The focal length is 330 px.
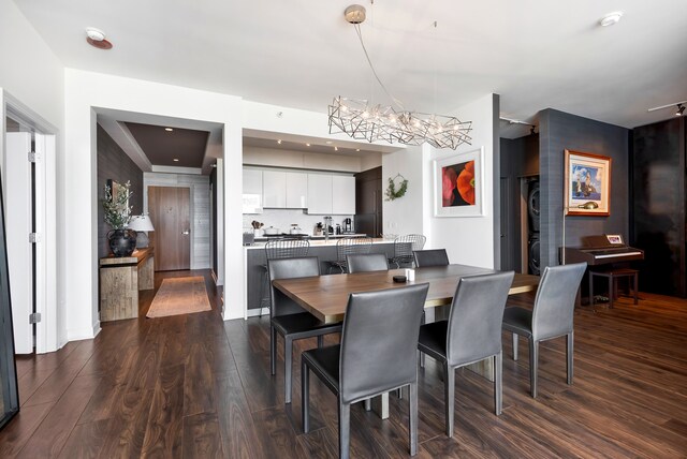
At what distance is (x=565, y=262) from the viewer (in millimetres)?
4574

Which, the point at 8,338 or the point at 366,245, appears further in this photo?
the point at 366,245

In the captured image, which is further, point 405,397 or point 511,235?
point 511,235

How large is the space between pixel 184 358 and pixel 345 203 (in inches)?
196

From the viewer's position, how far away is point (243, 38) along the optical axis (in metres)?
2.82

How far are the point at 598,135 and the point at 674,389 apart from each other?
13.9 ft

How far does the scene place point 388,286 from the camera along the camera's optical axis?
223 cm

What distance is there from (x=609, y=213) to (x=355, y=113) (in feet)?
16.0

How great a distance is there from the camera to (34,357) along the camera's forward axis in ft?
9.42

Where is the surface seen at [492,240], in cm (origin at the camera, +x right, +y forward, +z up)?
(185, 416, -14)

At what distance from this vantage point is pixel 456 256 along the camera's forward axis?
15.3ft

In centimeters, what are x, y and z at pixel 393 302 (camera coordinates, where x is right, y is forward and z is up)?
(22, 147, -32)

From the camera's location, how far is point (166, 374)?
2.53 metres

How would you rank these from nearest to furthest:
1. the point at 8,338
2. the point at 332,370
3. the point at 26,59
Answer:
the point at 332,370
the point at 8,338
the point at 26,59

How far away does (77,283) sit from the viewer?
3.36m

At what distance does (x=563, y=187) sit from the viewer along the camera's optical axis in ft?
15.3

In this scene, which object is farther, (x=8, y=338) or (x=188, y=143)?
(x=188, y=143)

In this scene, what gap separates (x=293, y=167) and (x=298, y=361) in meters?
4.71

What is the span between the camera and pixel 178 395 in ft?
7.30

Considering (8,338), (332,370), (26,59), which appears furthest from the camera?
(26,59)

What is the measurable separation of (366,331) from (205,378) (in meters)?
1.66

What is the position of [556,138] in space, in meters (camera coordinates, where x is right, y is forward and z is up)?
(2.97, 4.65, 1.26)

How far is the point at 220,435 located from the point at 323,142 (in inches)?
159
